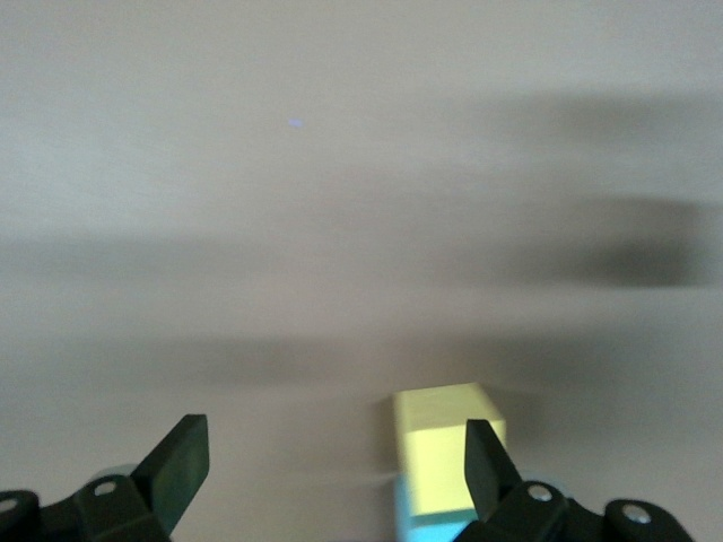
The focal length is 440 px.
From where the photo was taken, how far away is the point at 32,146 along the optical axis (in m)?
0.30

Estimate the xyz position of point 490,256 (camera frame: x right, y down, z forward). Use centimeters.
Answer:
(9.4, -1.4, 32.7)

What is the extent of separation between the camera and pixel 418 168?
31.5cm

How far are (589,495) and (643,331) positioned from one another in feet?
0.47

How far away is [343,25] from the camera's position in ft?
0.98

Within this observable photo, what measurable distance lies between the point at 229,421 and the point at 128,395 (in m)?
0.08

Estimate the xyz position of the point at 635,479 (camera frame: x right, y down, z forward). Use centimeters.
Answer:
(22.5, 17.0, 36.1)

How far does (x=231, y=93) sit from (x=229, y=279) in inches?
5.14

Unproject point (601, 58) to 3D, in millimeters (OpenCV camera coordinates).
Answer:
(169, -156, 310)

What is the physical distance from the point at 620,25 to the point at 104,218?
391 millimetres

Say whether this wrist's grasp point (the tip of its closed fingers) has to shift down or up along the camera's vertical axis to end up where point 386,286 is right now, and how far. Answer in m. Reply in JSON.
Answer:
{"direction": "up", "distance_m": 0.055}

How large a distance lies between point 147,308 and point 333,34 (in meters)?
0.24

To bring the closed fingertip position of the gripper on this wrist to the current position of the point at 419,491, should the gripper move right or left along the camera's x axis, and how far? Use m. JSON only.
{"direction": "right", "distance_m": 0.045}

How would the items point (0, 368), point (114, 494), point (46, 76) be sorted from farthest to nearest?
point (0, 368) → point (46, 76) → point (114, 494)

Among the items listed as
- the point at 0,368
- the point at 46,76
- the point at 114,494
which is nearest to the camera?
the point at 114,494

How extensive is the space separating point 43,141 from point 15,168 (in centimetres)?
2.8

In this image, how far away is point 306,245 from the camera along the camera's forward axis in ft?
1.05

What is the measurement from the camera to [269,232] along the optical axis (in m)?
0.32

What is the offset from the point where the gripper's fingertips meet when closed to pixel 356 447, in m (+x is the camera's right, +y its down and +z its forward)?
(0.004, 0.073, 0.179)

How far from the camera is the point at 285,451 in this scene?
341 millimetres

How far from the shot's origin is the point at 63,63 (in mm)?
293

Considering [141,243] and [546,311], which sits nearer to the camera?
[141,243]

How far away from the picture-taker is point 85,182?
305 mm

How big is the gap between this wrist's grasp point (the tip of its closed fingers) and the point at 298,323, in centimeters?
16.9

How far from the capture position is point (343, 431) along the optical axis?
1.118ft

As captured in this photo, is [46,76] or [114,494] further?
[46,76]

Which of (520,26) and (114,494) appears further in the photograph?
(520,26)
